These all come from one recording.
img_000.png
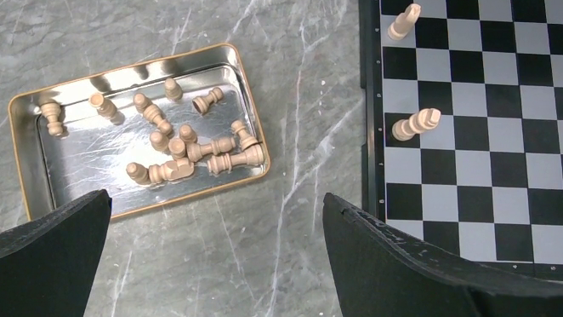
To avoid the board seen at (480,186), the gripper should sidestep left.
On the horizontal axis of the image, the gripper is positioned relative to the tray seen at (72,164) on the right.
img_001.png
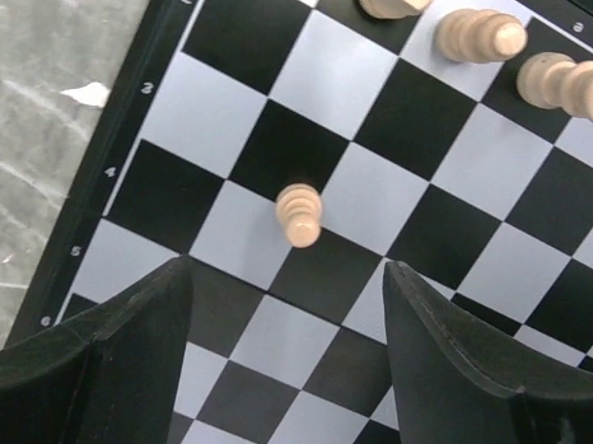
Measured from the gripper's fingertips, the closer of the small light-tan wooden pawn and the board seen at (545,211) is the small light-tan wooden pawn.
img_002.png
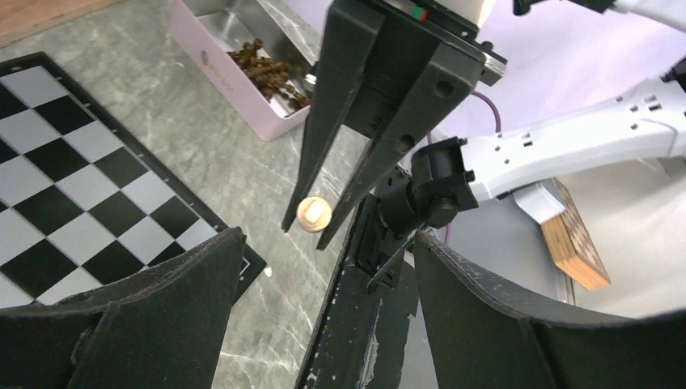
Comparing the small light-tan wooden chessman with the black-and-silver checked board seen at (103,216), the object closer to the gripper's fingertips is the small light-tan wooden chessman.
